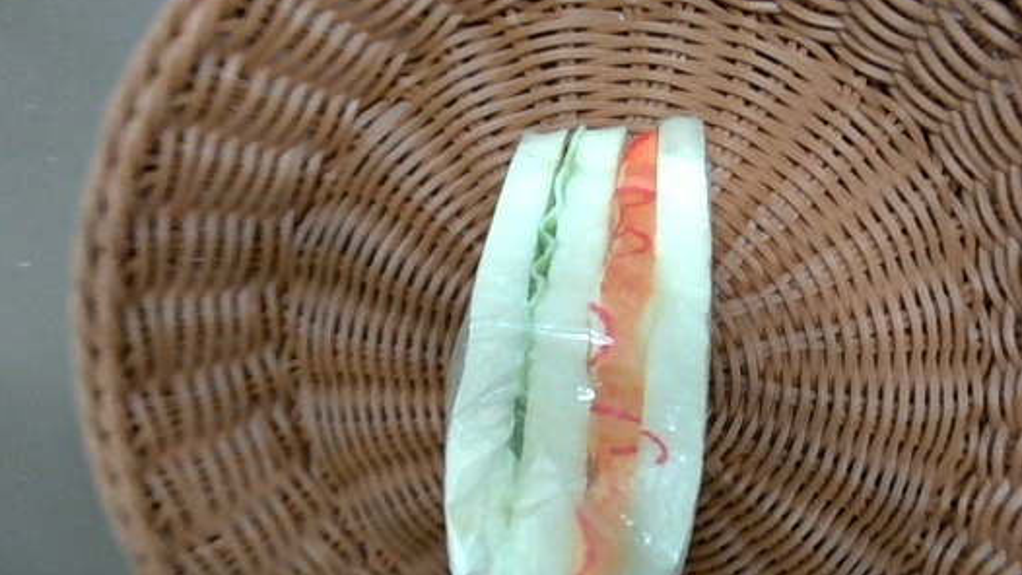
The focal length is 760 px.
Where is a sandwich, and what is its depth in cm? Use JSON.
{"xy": [579, 498], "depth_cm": 13.8}
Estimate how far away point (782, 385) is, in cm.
22.6
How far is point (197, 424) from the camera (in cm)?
22.3
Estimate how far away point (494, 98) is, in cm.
22.1
